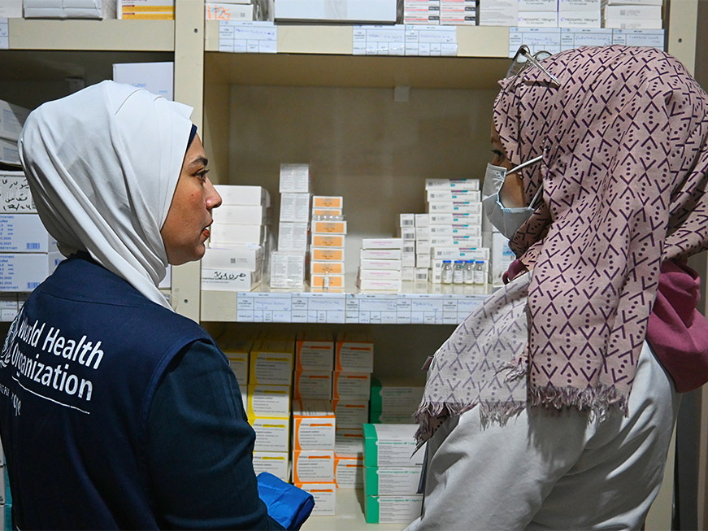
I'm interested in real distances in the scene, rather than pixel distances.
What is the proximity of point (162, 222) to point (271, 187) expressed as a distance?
1.05 meters

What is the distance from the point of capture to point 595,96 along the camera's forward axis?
91 centimetres

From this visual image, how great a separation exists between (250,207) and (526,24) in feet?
2.98

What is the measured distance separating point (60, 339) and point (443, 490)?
25.4 inches

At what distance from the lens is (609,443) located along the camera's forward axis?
2.95 ft

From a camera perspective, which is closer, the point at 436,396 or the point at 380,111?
the point at 436,396

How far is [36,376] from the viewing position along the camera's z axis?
878 millimetres

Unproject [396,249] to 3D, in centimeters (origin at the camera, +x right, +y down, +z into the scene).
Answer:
(12, -5, 166)

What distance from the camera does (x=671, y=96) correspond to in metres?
0.86

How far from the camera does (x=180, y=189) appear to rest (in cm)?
104

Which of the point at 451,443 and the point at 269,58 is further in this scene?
the point at 269,58

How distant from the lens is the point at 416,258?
5.75 feet

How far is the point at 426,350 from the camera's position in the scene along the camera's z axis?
208 cm

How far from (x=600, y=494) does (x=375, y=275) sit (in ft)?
2.84

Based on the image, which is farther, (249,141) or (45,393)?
(249,141)

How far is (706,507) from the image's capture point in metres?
1.67

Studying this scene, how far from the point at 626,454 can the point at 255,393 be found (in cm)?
107

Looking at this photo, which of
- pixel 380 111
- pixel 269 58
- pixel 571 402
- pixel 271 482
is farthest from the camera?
pixel 380 111

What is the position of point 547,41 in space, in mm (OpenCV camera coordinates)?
(503, -583, 1463)

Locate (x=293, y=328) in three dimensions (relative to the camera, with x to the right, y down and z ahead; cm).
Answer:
(-23, 23, 210)

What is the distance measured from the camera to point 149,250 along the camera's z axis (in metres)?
1.01

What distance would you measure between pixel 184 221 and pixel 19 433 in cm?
43

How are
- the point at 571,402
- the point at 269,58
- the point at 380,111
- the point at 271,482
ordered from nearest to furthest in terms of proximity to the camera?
the point at 571,402
the point at 271,482
the point at 269,58
the point at 380,111
